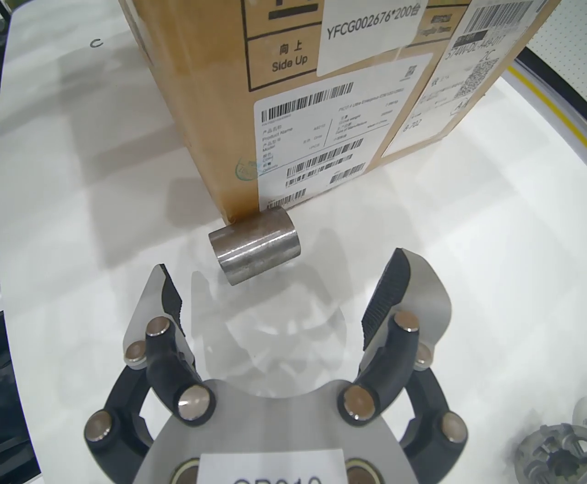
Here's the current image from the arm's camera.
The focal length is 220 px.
which nearer the point at [217, 283] vs the point at [434, 214]: The point at [217, 283]
which nearer the point at [337, 322] vs the point at [520, 131]: The point at [337, 322]
which nearer the point at [154, 120] vs the point at [78, 409]: The point at [78, 409]
distance from camera to the point at [169, 177]: 192 millimeters
